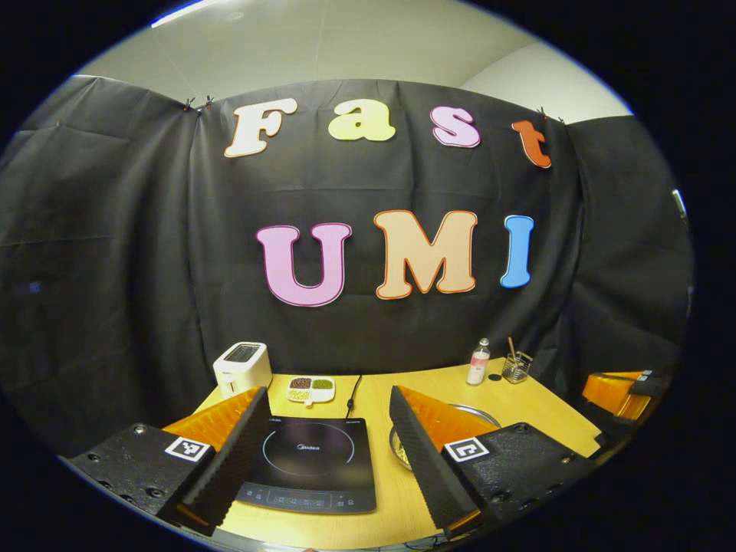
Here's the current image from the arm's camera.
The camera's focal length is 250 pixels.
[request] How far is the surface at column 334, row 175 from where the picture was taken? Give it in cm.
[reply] 70.5 centimeters
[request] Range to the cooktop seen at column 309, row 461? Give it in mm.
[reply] 345 millimeters
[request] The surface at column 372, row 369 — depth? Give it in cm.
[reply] 79.9 centimeters
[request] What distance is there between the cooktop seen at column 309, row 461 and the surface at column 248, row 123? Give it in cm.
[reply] 116.9 centimeters
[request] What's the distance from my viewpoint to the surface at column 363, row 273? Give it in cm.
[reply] 74.7 centimeters
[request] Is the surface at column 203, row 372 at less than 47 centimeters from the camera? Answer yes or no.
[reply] No
